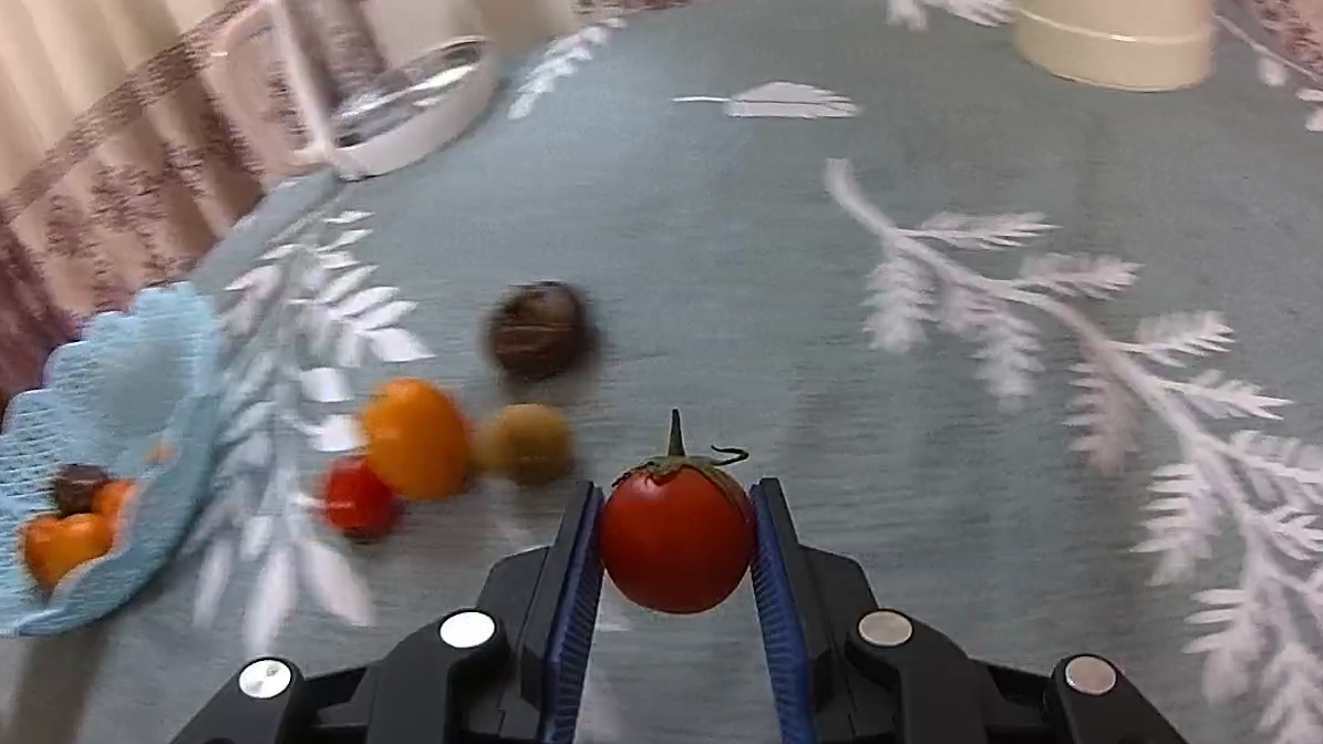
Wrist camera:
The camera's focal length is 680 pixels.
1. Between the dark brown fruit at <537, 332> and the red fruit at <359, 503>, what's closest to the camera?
The red fruit is closer.
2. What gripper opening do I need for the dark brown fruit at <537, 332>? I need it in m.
The dark brown fruit at <537, 332>: about 0.037 m.
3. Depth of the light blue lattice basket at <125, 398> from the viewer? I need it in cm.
Approximately 29.9 cm.
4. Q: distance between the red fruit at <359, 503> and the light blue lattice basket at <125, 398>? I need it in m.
The distance is about 0.239 m.
